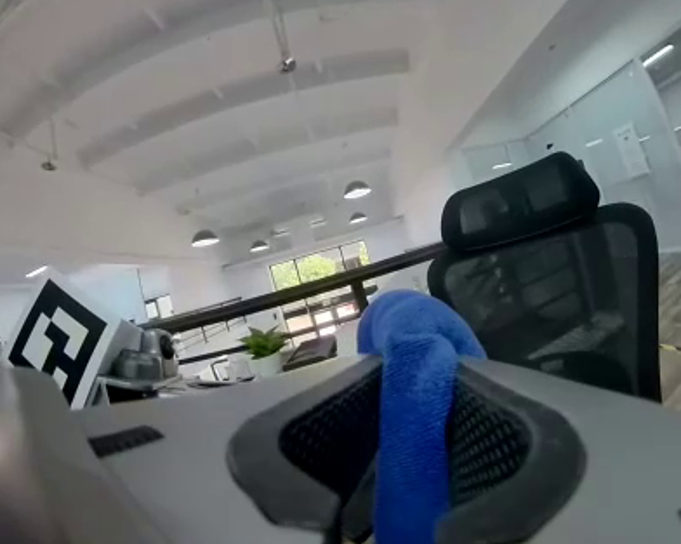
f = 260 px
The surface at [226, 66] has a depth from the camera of nine feet.
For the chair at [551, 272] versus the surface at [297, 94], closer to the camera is the chair at [551, 272].
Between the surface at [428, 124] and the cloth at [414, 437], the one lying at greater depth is the surface at [428, 124].
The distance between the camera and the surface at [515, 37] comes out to four feet.
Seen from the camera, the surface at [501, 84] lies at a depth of five feet.
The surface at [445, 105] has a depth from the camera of eight feet.
